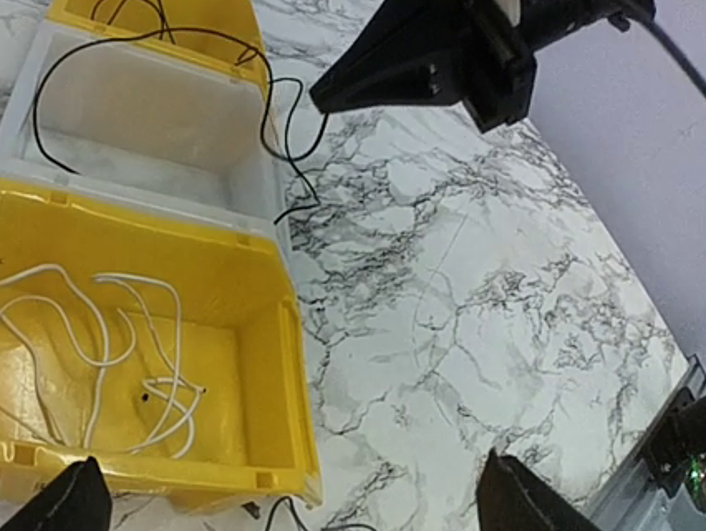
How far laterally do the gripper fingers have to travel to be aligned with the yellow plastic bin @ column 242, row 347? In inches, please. left: 1.1 inches
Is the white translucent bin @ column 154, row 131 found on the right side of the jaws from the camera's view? no
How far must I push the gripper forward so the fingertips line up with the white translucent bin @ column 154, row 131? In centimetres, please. 28.2 centimetres
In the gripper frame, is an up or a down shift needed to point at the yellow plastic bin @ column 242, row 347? down
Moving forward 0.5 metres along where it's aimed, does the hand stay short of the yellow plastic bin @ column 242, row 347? no
